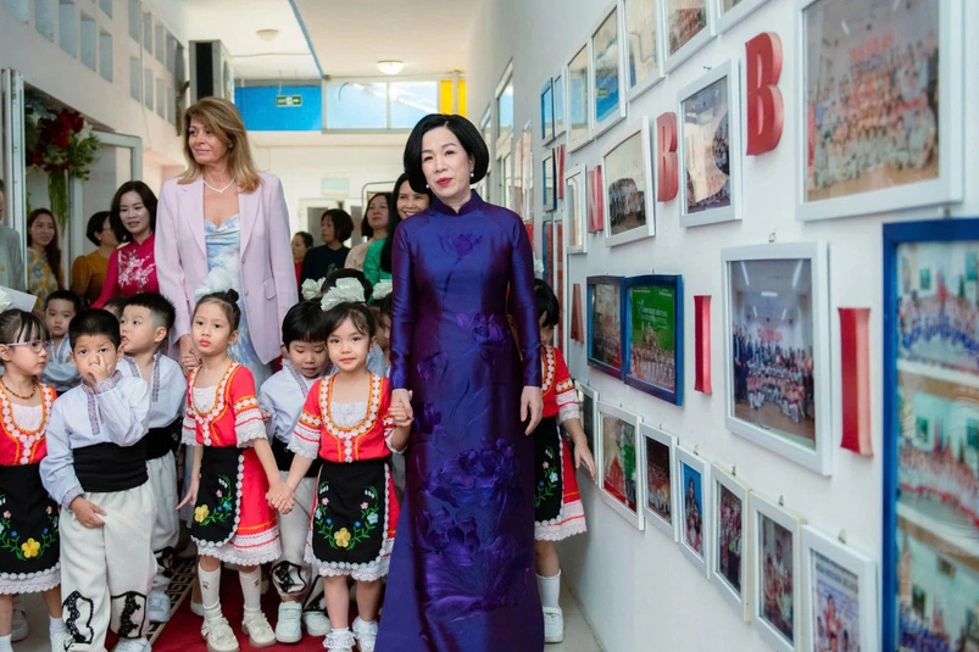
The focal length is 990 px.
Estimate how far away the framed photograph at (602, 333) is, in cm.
300.2
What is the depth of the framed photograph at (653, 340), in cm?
241.7
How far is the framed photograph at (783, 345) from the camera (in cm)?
162.0
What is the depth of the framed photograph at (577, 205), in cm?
346.7
